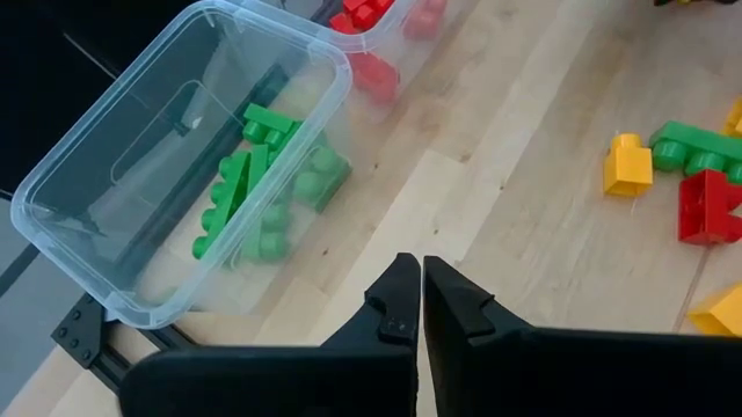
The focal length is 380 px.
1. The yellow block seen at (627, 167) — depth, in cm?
35.4 centimeters.
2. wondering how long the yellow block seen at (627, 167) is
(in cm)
6.1 centimeters.
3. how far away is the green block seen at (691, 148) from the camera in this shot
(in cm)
35.5 centimeters.
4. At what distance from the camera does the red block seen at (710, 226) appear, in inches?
12.7 inches.
